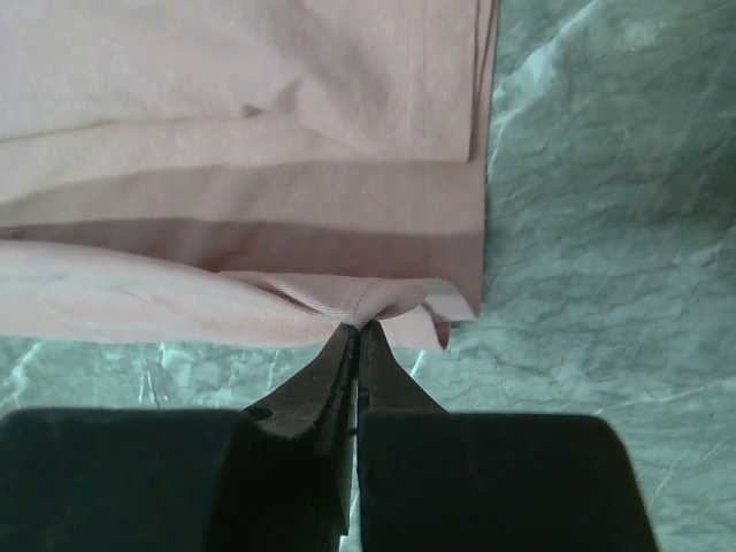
Measured from the camera, the closer of the surface at (51, 261) and the surface at (620, 263) is the surface at (620, 263).
Behind the surface at (204, 100), at a greater camera distance, sits the surface at (28, 206), by 5 cm.
The distance between the camera and the surface at (52, 271) comes out to 24 cm.
Measured from the camera, the surface at (175, 160) is 23 cm away.
In the real scene, the surface at (204, 100) and the surface at (28, 206) are separated by 13 cm, point to point.
